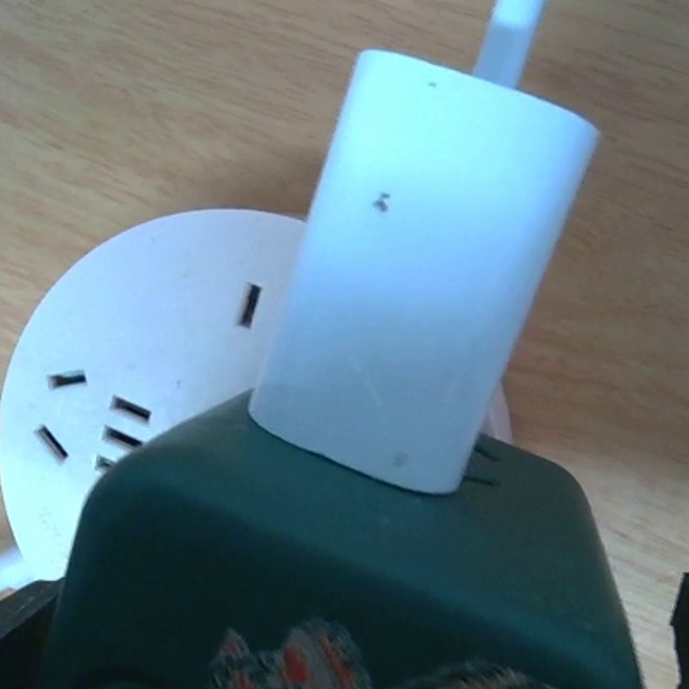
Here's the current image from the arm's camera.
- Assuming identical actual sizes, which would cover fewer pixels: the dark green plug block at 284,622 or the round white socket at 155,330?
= the round white socket
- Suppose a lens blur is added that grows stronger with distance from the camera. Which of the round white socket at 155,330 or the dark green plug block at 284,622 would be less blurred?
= the dark green plug block
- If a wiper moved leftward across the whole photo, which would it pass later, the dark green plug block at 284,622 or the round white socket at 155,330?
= the round white socket
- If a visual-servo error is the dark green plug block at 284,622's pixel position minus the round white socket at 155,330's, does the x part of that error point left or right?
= right
